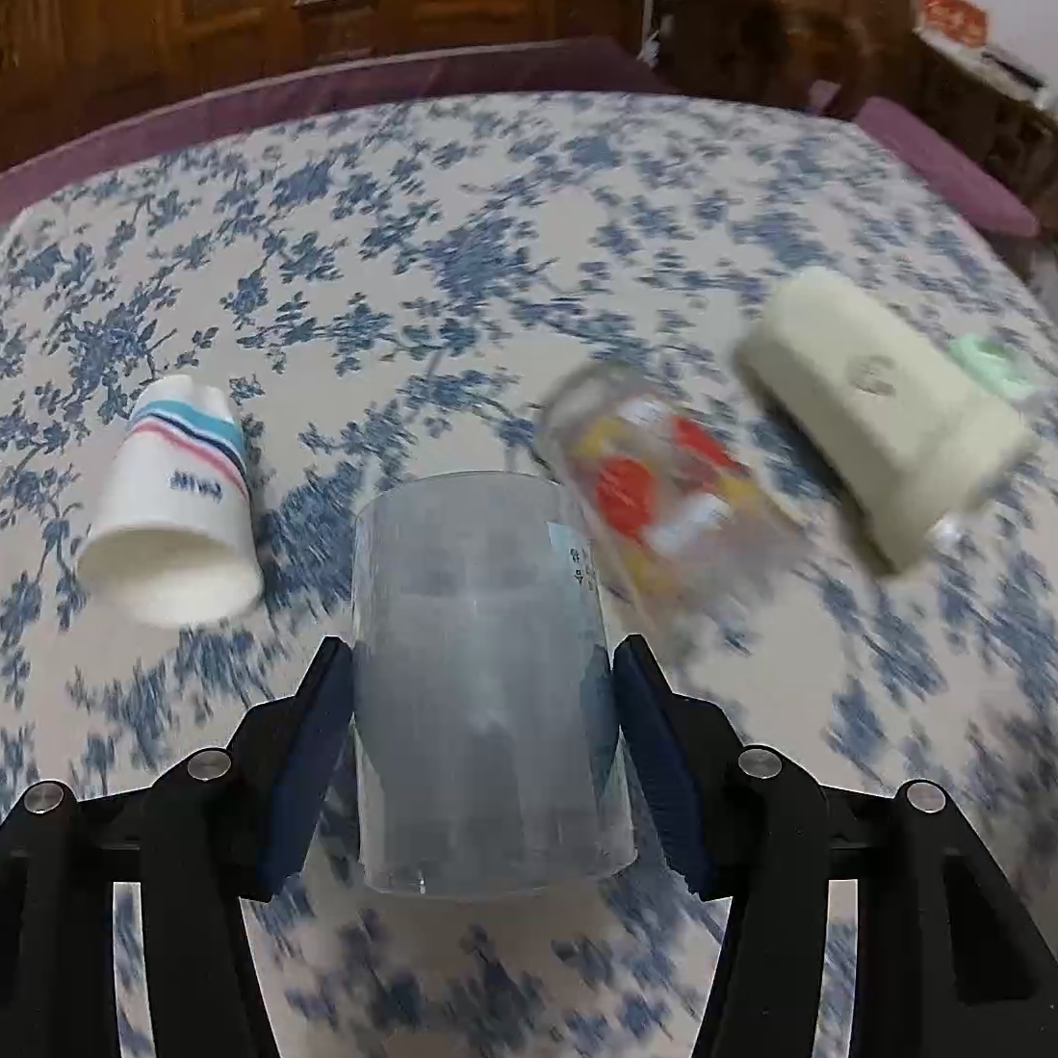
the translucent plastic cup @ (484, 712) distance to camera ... 9.6 centimeters.
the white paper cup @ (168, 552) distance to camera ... 18.7 centimeters.
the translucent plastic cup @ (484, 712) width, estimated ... 4.8 centimeters.
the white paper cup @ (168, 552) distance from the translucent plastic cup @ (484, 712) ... 14.5 centimeters.
